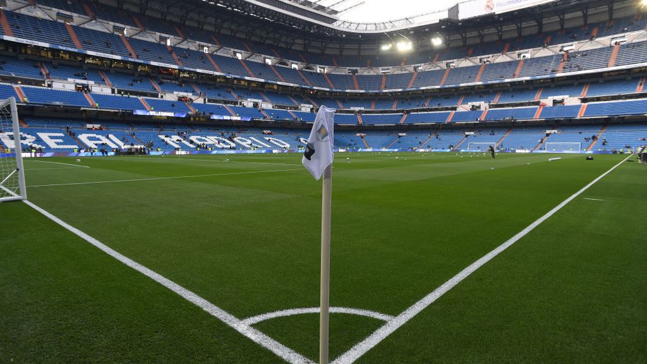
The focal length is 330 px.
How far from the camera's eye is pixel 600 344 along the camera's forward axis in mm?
2727

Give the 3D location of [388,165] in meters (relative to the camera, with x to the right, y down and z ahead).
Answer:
(4.79, -1.19, 24.53)

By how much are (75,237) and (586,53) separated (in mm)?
80887

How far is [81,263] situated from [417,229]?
18.2ft

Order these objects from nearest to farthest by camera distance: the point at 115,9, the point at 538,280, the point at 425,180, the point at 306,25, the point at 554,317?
1. the point at 554,317
2. the point at 538,280
3. the point at 425,180
4. the point at 115,9
5. the point at 306,25

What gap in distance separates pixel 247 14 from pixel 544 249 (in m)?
68.7

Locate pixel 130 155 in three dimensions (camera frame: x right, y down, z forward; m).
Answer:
(-24.71, -3.44, 42.50)

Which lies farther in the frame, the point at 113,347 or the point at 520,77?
the point at 520,77

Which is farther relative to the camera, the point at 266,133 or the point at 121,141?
the point at 266,133

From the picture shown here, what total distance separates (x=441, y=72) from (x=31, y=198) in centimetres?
8096

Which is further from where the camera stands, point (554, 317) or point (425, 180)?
point (425, 180)

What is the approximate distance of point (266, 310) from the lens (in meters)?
3.25

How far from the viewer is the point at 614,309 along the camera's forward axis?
131 inches

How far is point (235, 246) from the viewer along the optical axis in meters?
5.36

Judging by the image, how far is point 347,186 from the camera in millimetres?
13109

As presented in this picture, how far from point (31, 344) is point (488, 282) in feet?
14.9

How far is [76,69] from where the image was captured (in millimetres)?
51281

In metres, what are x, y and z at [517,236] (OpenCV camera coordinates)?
(3.54, 1.00, 6.05)

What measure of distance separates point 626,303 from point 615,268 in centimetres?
127

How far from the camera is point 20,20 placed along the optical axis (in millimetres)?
47000

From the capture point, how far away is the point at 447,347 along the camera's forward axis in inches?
105

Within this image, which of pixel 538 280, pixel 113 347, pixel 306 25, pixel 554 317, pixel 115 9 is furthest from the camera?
pixel 306 25

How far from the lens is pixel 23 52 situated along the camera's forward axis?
4722 cm
